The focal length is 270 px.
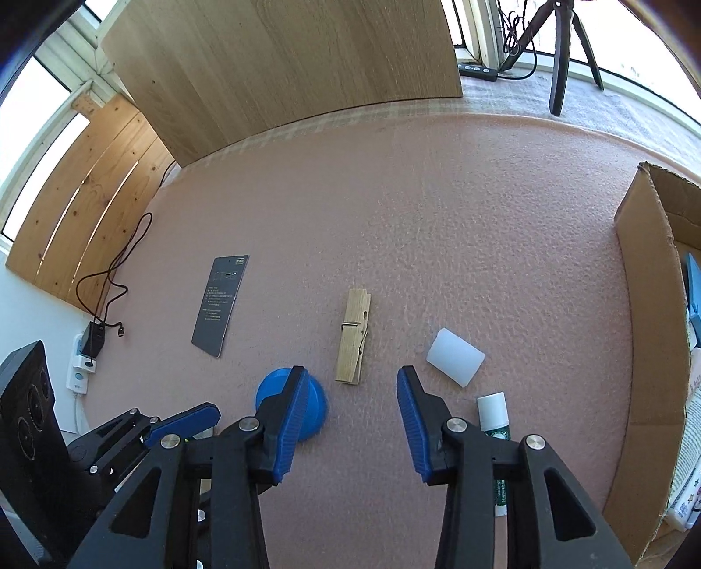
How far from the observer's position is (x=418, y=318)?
0.16m

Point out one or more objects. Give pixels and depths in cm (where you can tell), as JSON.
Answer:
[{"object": "green glue stick", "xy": [493, 416], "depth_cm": 11.6}, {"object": "open cardboard box", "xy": [653, 307]}, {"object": "wooden clothespin", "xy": [354, 337], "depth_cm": 16.3}, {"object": "blue lid", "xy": [266, 391]}, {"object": "white cap", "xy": [456, 362], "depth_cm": 13.7}, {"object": "black cable", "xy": [110, 280]}]

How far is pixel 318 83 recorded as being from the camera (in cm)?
26.3

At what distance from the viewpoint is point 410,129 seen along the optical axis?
0.23 metres

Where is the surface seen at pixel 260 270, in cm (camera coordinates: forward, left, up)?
(22.8, 8.1, 2.9)

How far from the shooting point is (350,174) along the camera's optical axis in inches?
9.19

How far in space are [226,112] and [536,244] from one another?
45.7cm

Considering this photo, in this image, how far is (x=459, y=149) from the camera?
0.20 m

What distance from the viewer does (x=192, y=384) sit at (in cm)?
21.4

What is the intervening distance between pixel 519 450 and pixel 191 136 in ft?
1.95

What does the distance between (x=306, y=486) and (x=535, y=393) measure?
0.504 feet

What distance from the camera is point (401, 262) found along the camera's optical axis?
18.2 cm

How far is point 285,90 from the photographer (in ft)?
0.92

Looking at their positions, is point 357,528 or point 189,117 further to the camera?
point 189,117

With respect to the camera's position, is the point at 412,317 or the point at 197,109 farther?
the point at 197,109

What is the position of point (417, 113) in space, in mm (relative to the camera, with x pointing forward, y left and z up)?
(243, -74, 215)

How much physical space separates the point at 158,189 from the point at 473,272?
2.170 ft

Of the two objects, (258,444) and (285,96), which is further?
(285,96)
